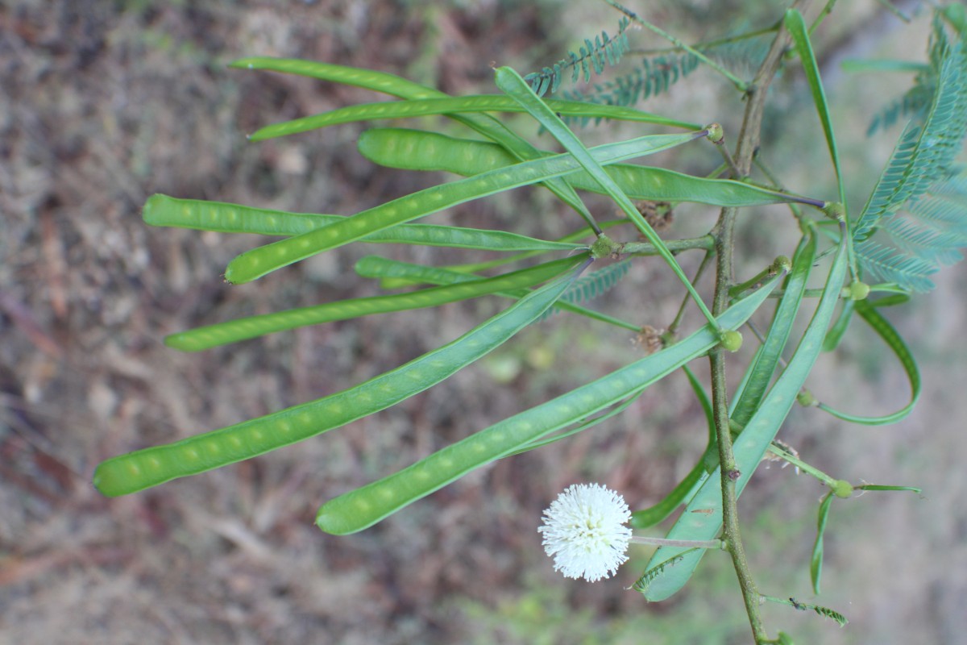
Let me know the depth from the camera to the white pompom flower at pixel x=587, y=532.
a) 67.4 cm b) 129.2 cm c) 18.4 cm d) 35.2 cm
c)
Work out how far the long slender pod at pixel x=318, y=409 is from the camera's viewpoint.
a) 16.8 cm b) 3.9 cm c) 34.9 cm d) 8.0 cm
a)
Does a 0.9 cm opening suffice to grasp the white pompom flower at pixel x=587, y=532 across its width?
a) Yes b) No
b)
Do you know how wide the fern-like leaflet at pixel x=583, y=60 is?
0.8 cm
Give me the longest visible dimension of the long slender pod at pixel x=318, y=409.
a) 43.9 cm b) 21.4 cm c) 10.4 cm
c)
